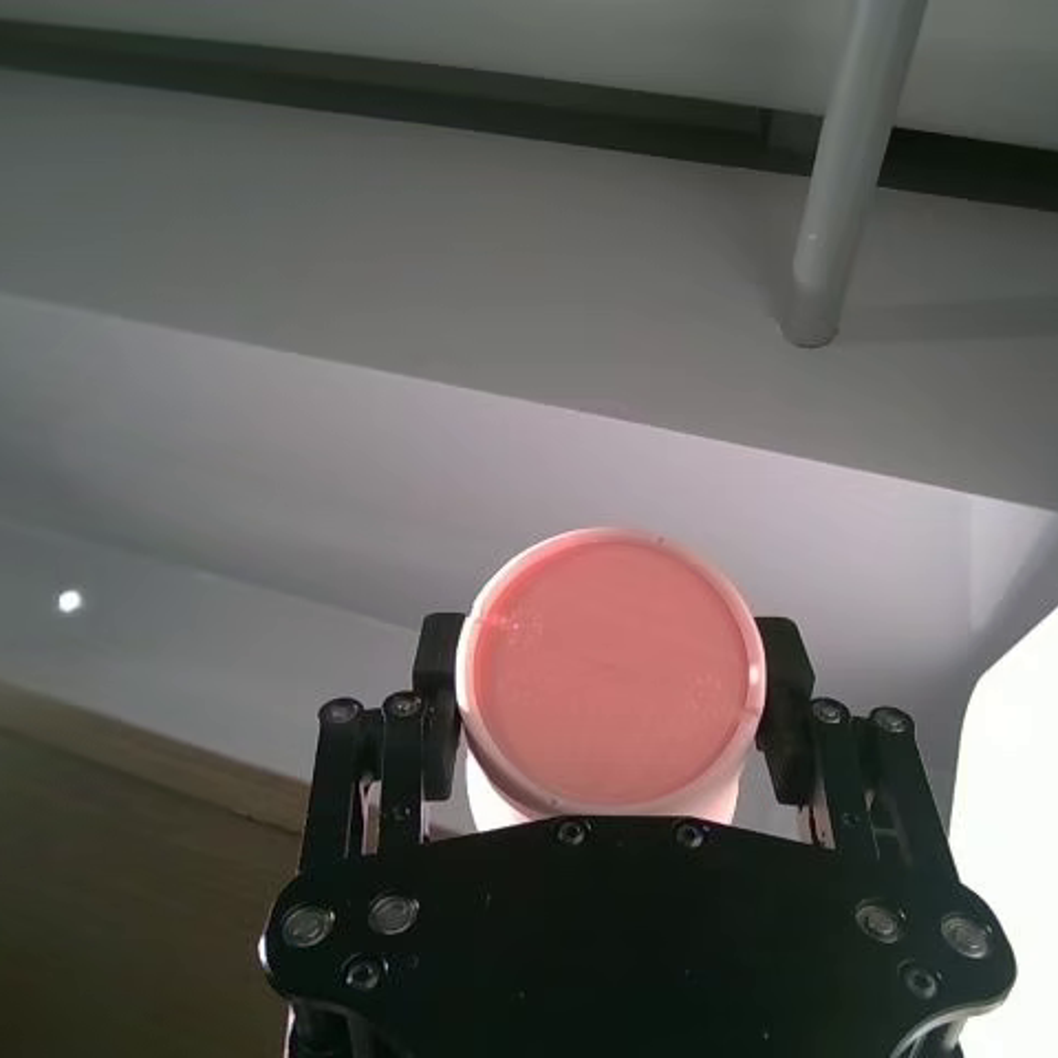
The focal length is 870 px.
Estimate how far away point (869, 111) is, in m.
0.584
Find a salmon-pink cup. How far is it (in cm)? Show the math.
Location: (611, 655)
Opposite edges: (457, 682), (763, 671)
Span in pixels = sqrt((763 - 457)^2 + (682 - 671)^2) = 306 px
True span ≈ 5.3 cm
Distance = focal length * true span / span in pixels = 870 * 5.3 / 306 = 15.1 cm
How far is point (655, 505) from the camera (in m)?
0.780
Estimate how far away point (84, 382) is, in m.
0.909
